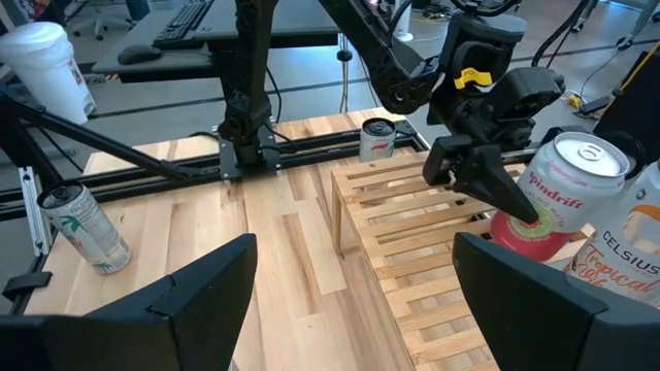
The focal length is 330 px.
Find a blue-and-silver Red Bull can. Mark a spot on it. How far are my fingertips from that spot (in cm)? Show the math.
Where the fingertips would meet: at (358, 244), depth ≈ 10.9 cm
Blue-and-silver Red Bull can: at (378, 130), depth ≈ 54.4 cm
Ahead = object depth - fingertip depth = 54.4 - 10.9 = 43.5 cm
Right of the fingertips ≈ 7.5 cm
Down from the fingertips ≈ -11.4 cm
Straight-line distance = √(ahead² + right² + down²) = √(43.5² + 7.5² + (-11.4)²) = 45.6 cm
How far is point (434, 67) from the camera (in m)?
0.395
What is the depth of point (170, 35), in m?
1.072
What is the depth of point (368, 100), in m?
2.654
